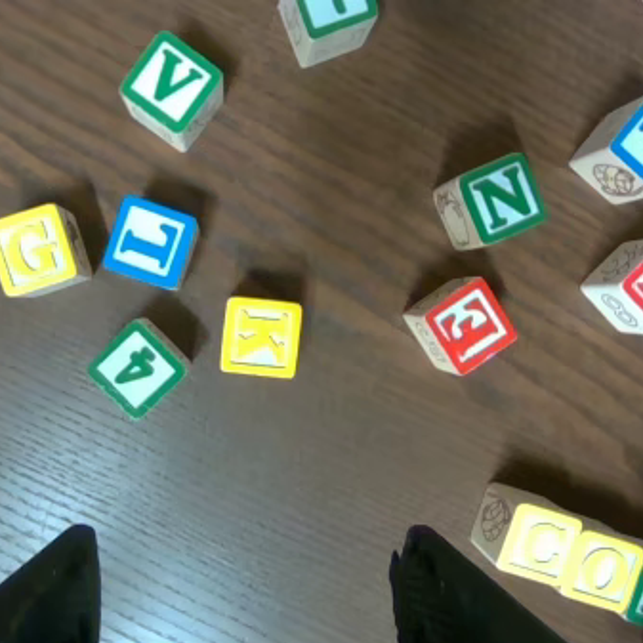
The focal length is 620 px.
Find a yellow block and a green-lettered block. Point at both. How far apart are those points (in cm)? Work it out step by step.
Yellow block: at (262, 334), depth ≈ 24.6 cm
Green-lettered block: at (138, 369), depth ≈ 24.6 cm
Gap across the image ≈ 5.1 cm
Depth gap = 24.6 − 24.6 = 0.0 cm
Straight-line distance = √(gap across the image² + depth gap²) = √(5.1² + 0.0²) = 5.1 cm
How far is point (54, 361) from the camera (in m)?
0.28
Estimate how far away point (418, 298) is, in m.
0.28
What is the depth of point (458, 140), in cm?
27.4
